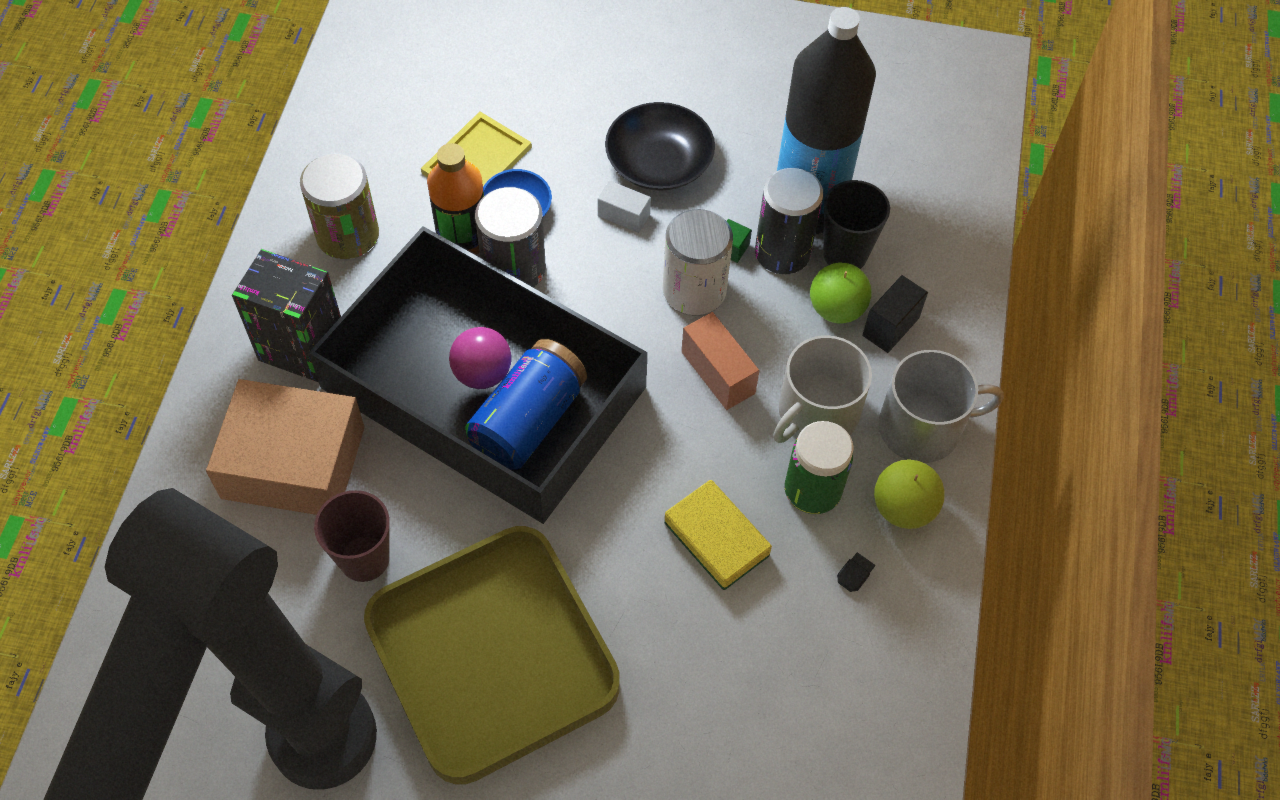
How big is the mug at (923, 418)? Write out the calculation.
Real size ≈ 12.0 cm
Endpoints: (898, 455), (963, 363)
Size in the image = √((963 - 898)² + (455 - 363)²) = 113 px
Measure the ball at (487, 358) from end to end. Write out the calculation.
Real size ≈ 6.5 cm
Endpoints: (449, 358), (511, 358)
Size in the image = 511 - 449 = 62 px
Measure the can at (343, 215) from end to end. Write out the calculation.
Real size ≈ 12.2 cm
Endpoints: (325, 155), (356, 257)
Size in the image = √((356 - 325)² + (257 - 155)²) = 107 px
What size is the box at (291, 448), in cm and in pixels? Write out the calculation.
Real size ≈ 13.9 cm
Endpoints: (218, 436), (354, 459)
Size in the image = √((354 - 218)² + (459 - 436)²) = 138 px
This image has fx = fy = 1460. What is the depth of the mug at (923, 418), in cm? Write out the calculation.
Depth = focal length × real size / size in the image = 1460 × 12.0 / 113 = 155.0 cm
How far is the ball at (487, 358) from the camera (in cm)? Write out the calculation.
Depth = focal length × real size / size in the image = 1460 × 6.5 / 62 = 153.1 cm
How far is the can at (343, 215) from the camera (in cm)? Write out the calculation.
Depth = focal length × real size / size in the image = 1460 × 12.2 / 107 = 166.5 cm
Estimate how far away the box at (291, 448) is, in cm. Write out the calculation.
Depth = focal length × real size / size in the image = 1460 × 13.9 / 138 = 147.1 cm
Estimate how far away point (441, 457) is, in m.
1.559
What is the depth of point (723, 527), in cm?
151.0
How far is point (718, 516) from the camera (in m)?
1.516
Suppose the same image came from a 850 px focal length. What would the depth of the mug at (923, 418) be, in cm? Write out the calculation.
Depth = focal length × real size / size in the image = 850 × 12.0 / 113 = 90.3 cm
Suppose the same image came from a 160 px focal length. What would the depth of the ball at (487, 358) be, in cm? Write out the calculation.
Depth = focal length × real size / size in the image = 160 × 6.5 / 62 = 16.8 cm
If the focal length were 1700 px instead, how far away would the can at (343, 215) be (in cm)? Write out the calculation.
Depth = focal length × real size / size in the image = 1700 × 12.2 / 107 = 193.8 cm
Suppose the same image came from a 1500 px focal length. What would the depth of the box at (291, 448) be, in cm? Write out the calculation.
Depth = focal length × real size / size in the image = 1500 × 13.9 / 138 = 151.1 cm
